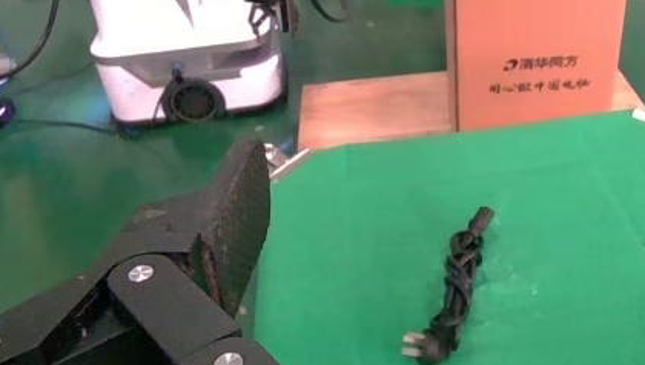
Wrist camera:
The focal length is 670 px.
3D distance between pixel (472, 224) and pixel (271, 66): 1.48 m
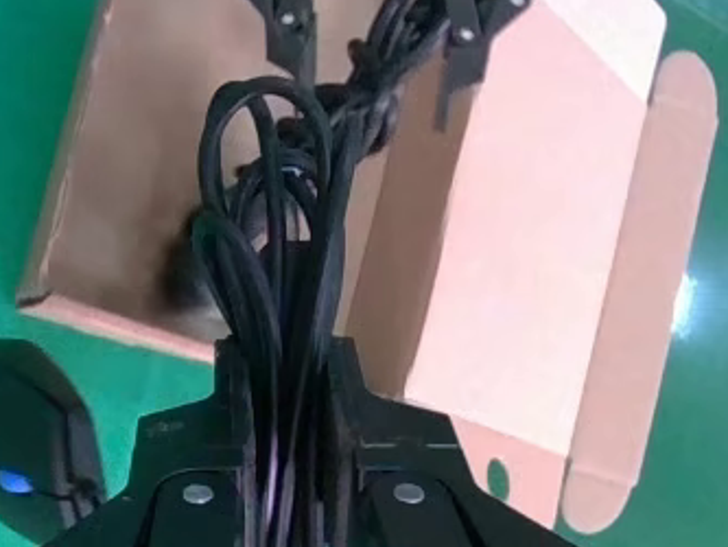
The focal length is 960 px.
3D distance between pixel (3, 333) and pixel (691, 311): 0.46 m
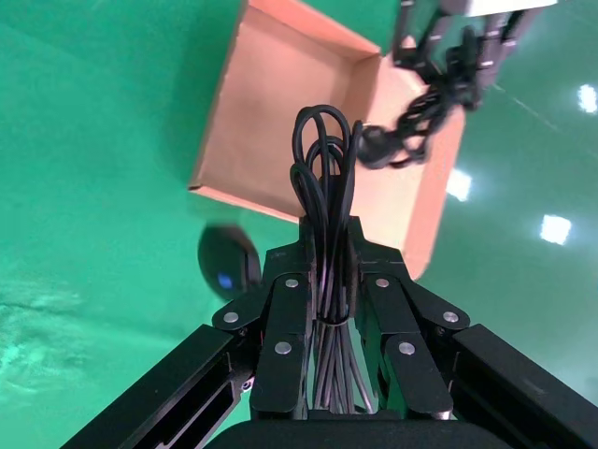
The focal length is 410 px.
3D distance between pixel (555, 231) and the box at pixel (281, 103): 0.66 m
